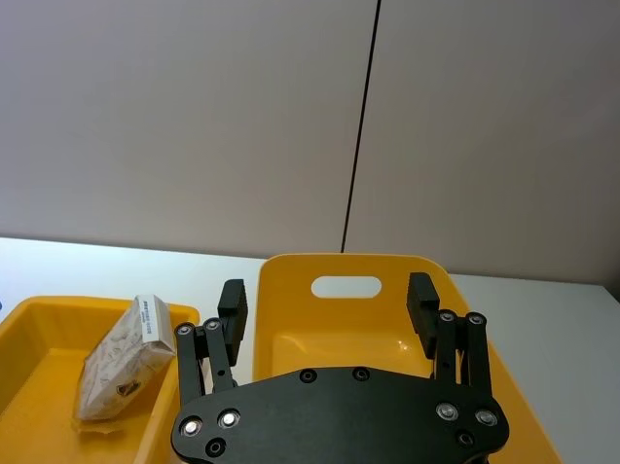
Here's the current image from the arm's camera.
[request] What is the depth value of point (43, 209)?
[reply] It's about 55.8 cm away.
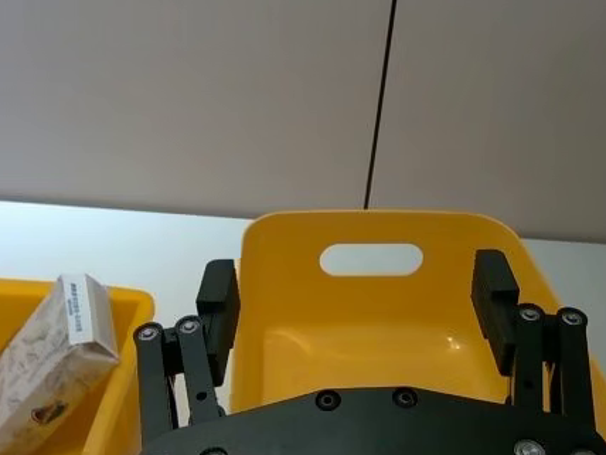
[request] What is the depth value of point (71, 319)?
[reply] It's about 34.0 cm away.
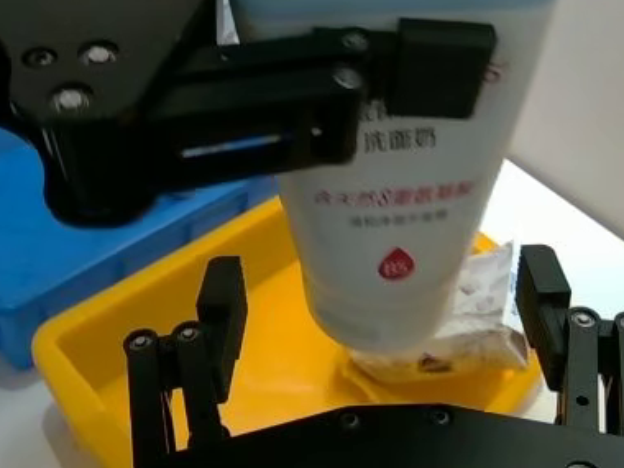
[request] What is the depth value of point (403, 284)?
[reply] It's about 15.6 cm away.
